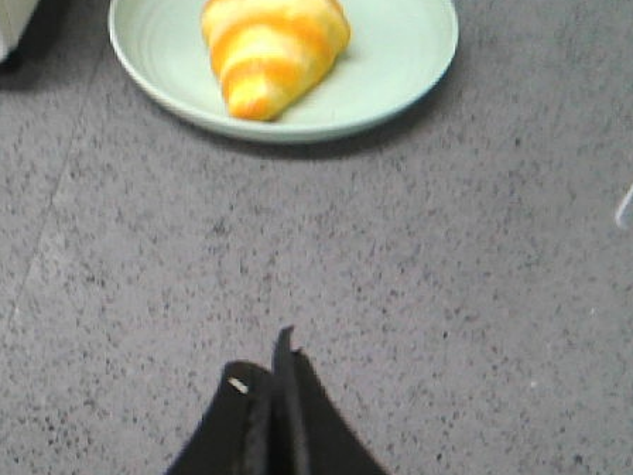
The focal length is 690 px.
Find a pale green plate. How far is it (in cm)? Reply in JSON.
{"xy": [399, 12], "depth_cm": 42.5}
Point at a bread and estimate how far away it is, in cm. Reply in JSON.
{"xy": [274, 26], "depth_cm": 36.1}
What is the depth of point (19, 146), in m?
0.365
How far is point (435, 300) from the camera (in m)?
0.309
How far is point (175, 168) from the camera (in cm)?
35.7
